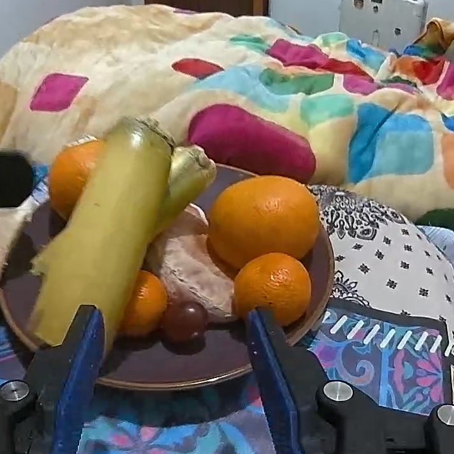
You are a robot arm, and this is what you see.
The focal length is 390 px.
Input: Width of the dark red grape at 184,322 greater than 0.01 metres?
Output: yes
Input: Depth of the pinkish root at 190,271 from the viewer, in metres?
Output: Approximately 0.197 metres.
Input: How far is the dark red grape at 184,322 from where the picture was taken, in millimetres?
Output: Its depth is about 175 millimetres.
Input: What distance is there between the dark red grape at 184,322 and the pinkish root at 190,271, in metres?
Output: The distance is about 0.030 metres.
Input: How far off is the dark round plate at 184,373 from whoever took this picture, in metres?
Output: That's 0.159 metres.
